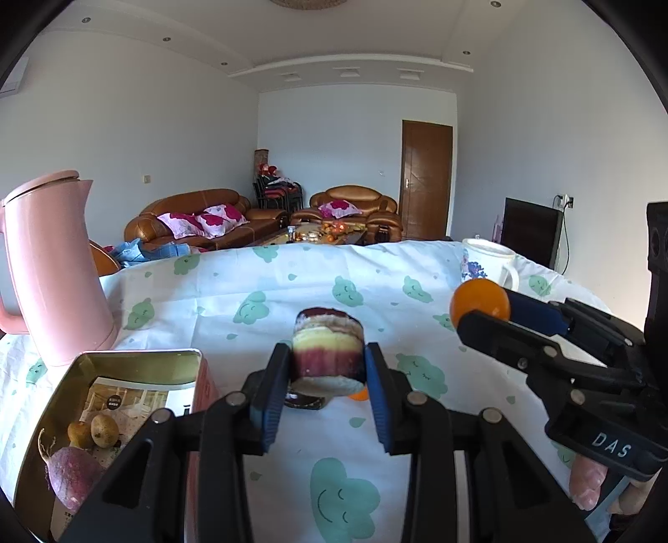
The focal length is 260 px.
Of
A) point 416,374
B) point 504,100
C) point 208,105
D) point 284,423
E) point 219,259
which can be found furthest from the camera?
point 208,105

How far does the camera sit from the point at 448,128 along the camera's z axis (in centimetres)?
335.2

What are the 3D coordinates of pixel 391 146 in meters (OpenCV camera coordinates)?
(1.075, -2.317, 3.698)

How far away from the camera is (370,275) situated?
1.377 ft

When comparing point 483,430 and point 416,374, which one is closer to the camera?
point 483,430

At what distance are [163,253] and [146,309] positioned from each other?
1.268m

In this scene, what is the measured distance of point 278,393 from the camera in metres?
0.089

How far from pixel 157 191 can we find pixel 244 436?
3.136 meters

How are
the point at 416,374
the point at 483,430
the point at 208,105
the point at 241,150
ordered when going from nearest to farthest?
the point at 483,430 < the point at 416,374 < the point at 208,105 < the point at 241,150

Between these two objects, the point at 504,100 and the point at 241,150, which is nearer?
the point at 504,100

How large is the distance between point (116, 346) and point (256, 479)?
0.254 meters

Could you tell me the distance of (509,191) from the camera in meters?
2.018

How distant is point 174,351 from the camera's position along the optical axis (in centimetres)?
18.4

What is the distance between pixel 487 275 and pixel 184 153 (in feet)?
11.310

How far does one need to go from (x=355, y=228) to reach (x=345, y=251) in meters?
2.077

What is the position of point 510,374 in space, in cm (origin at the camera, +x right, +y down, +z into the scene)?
(20.6, 9.9, 21.9)

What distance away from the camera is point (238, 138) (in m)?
3.565

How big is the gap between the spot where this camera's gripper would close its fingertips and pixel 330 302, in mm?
244

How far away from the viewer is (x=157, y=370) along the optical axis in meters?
0.186

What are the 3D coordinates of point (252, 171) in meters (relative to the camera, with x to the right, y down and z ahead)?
(-1.347, -2.062, 4.164)

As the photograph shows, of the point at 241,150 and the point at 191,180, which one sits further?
the point at 241,150

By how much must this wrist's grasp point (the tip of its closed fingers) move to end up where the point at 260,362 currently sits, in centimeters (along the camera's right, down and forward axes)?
(-6.8, 4.4, 11.8)

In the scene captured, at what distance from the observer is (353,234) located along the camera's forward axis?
226.6cm

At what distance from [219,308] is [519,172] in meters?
2.713

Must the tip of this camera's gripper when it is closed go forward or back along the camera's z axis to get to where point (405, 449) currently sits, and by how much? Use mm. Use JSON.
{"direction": "back", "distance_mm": 66}

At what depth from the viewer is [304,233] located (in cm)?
213.9

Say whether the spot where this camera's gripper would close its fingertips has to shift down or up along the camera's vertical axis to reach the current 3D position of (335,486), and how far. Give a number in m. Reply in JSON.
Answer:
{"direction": "down", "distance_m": 0.098}
